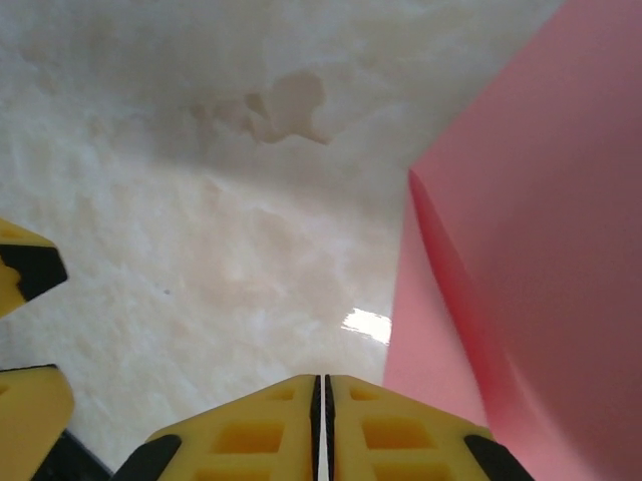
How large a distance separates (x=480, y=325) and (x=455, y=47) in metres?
0.09

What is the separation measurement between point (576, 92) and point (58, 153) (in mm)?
302

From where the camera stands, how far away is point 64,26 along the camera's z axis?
0.24 m

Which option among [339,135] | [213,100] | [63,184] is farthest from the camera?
[63,184]

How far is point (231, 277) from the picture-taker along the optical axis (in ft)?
0.63

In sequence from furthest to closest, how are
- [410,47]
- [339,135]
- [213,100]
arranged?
[213,100]
[339,135]
[410,47]

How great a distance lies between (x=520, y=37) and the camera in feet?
0.36

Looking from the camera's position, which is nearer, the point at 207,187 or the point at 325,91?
the point at 325,91

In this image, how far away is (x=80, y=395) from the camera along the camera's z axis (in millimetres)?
320

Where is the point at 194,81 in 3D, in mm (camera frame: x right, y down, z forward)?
(-60, -77, 184)

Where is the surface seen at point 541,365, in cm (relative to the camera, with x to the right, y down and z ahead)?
(6.8, 3.7, 12.1)

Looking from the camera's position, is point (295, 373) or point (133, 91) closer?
point (295, 373)

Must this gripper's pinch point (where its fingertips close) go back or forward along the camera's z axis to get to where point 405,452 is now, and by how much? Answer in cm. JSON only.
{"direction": "back", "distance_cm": 3.3}

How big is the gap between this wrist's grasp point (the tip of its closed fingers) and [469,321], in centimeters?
6.3

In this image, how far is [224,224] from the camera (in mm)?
189

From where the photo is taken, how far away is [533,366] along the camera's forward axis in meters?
0.12

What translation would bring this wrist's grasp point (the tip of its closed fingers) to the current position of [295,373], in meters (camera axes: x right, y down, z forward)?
(-0.012, 0.024, 0.087)

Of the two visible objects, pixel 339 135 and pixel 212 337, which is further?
pixel 212 337

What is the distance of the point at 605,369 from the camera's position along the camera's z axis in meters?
0.11

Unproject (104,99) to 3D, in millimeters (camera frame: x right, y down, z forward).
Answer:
(-126, -85, 228)

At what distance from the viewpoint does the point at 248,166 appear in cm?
17.4

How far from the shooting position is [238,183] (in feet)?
0.59

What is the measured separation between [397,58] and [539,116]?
4.8 centimetres

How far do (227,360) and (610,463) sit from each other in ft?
0.53

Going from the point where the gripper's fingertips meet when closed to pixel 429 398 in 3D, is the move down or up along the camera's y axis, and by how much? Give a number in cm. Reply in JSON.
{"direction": "down", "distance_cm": 2.1}

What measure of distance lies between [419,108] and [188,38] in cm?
11.9

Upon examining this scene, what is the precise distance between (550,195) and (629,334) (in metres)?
0.04
